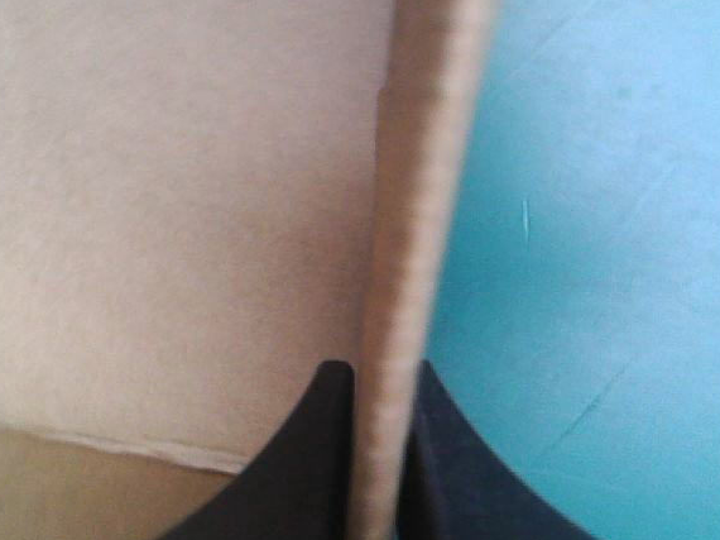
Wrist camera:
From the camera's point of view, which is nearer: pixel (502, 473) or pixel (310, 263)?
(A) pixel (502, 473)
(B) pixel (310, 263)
(A)
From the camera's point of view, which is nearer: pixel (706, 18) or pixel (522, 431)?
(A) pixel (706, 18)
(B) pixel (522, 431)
(A)
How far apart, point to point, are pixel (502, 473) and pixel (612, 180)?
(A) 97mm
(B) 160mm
(A)
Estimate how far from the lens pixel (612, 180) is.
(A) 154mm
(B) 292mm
(A)
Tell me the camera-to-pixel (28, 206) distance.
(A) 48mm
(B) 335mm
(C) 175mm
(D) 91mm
(C)
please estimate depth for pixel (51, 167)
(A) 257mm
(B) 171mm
(B)
